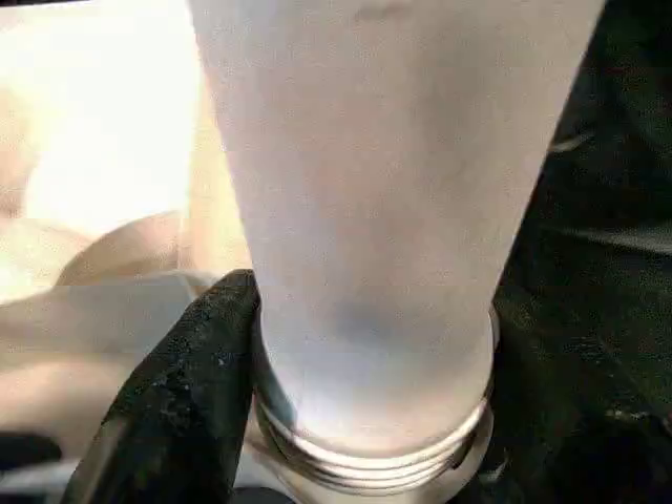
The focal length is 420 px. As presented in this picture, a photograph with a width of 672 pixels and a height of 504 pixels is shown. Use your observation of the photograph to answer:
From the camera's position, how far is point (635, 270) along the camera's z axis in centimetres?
19.4

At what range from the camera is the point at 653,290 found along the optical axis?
185 mm

